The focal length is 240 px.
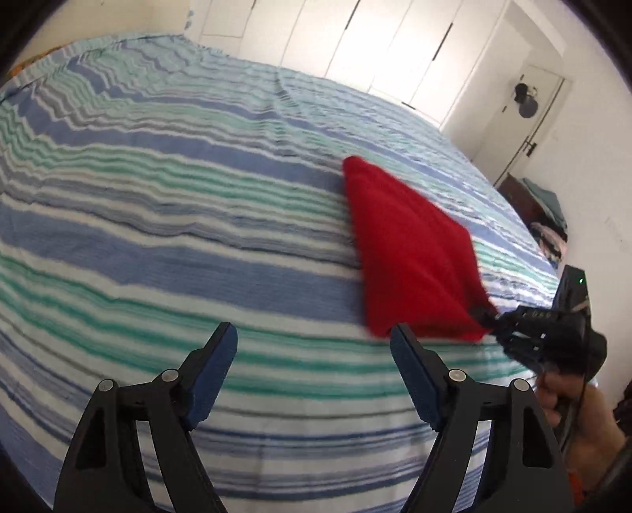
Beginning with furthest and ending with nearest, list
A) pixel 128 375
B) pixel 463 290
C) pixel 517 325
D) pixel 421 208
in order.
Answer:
pixel 421 208 → pixel 463 290 → pixel 517 325 → pixel 128 375

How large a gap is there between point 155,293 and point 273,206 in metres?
0.156

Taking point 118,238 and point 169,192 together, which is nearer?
point 118,238

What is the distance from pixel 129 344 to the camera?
4.87 inches

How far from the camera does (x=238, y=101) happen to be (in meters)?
0.454

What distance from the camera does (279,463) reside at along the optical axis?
0.358 ft

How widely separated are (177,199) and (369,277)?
8.29 inches

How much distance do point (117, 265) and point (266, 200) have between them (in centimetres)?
17.1

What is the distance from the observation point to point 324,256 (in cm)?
23.5

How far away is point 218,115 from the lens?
0.377 meters

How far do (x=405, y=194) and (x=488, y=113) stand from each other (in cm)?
301.4

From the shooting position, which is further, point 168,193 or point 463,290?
point 463,290

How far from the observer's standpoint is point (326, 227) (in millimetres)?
266

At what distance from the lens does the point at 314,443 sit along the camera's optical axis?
0.123 m

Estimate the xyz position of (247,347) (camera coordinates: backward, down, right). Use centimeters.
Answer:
(-15.6, 5.8, -4.4)

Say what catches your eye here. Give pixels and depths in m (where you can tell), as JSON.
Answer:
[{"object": "door", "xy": [521, 137]}, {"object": "bed", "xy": [166, 221], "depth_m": 0.202}]

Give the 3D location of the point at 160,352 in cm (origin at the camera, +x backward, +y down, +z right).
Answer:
(-13.0, 5.9, -10.0)

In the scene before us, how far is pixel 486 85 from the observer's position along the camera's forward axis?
166.1cm
